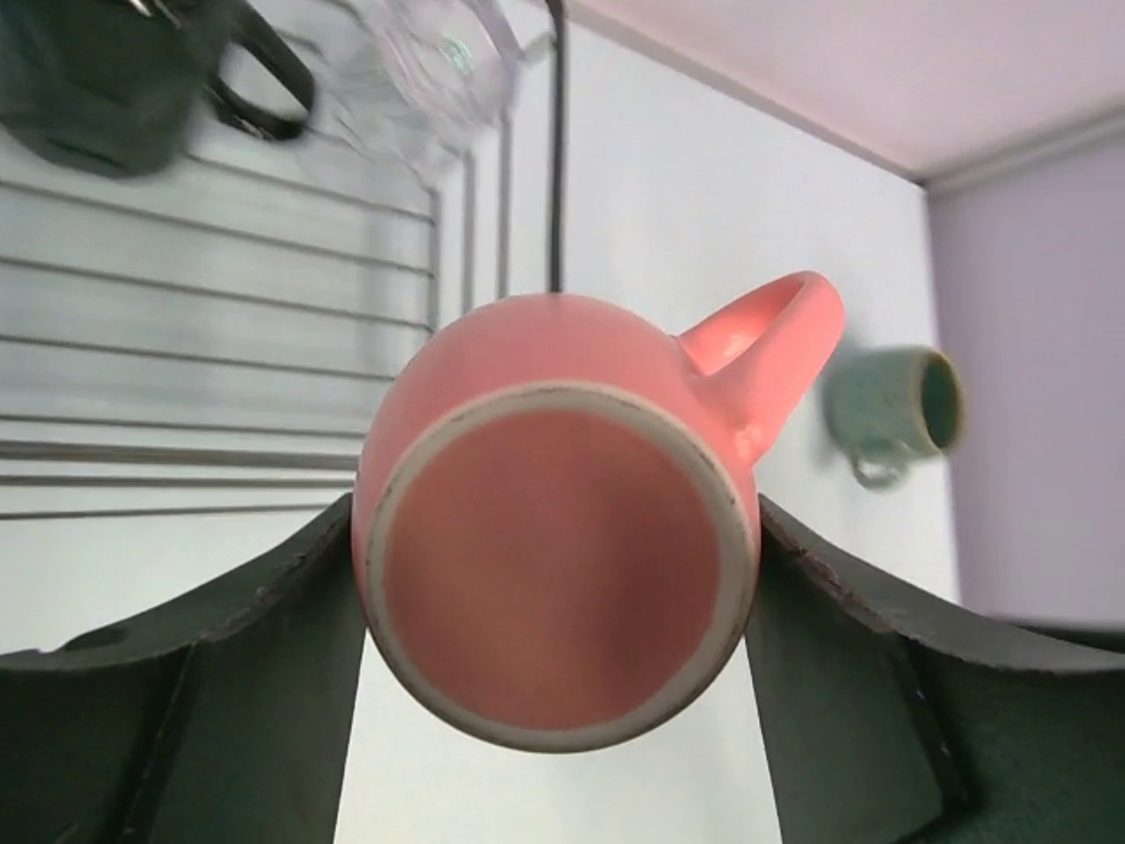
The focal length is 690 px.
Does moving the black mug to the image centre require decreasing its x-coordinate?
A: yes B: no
B: no
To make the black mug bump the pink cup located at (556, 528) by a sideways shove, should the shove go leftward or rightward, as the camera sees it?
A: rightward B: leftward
A: rightward
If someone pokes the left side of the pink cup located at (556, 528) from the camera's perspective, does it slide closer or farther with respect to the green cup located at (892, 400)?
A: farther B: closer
B: closer
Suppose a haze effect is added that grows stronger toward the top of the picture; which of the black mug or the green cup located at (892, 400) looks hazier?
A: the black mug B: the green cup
A: the black mug
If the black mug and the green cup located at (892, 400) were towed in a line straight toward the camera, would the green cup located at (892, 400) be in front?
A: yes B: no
B: no
